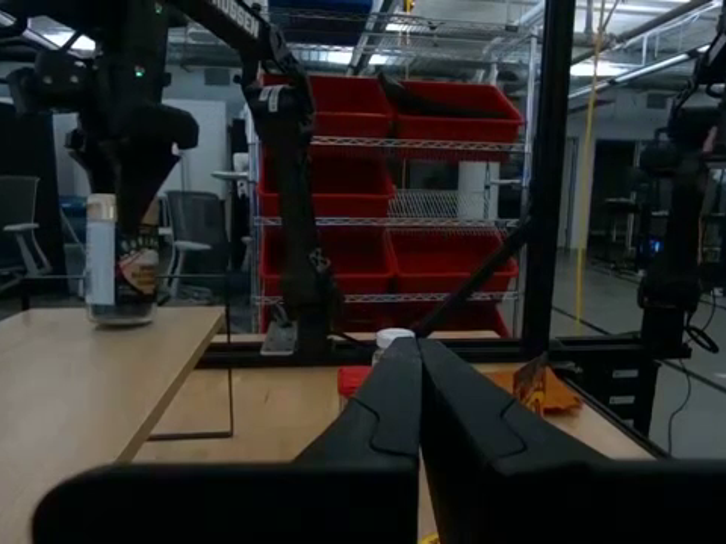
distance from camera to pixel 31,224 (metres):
3.5
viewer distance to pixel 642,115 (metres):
4.7
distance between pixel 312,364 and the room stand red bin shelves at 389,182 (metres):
1.5
